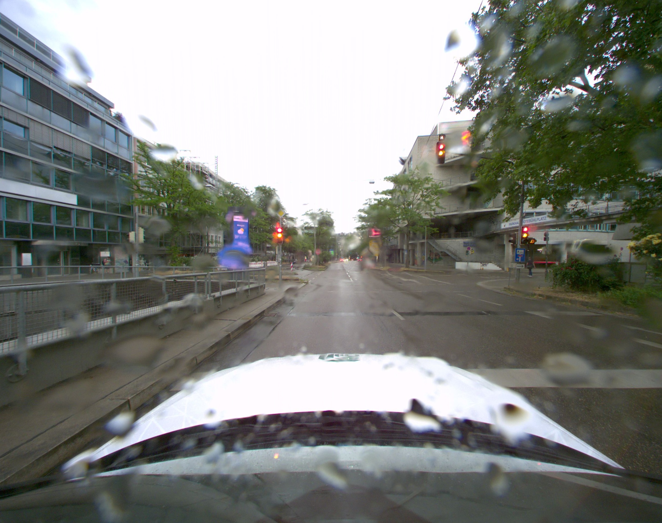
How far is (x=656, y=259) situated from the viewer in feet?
22.3

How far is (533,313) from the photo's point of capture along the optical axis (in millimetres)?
7040

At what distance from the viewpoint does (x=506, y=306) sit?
8228 millimetres

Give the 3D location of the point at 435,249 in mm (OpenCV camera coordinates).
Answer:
(17532, -1765, 43707)

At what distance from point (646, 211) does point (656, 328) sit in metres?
12.4

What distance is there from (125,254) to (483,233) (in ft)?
149

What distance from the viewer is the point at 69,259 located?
22284 millimetres

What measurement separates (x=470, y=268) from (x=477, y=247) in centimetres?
428

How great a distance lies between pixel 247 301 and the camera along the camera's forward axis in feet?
27.3

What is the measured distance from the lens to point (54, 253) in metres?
22.3

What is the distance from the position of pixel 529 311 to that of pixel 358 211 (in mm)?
39526

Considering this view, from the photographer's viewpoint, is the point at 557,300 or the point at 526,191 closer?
the point at 557,300

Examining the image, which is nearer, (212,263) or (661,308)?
(661,308)

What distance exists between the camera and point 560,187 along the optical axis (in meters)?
13.4

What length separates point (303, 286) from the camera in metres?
14.8

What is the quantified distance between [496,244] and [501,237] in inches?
115

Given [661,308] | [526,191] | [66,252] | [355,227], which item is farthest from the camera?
[355,227]

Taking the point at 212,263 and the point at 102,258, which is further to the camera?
the point at 212,263

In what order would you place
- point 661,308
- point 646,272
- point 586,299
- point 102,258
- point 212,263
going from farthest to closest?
point 212,263
point 102,258
point 586,299
point 646,272
point 661,308

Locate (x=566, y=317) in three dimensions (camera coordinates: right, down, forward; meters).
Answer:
(6.16, 1.50, 6.59)

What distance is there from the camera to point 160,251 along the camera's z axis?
33.0 meters

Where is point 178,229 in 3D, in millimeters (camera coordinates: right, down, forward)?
(-17538, -3379, 27693)

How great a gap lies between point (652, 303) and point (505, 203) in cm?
931
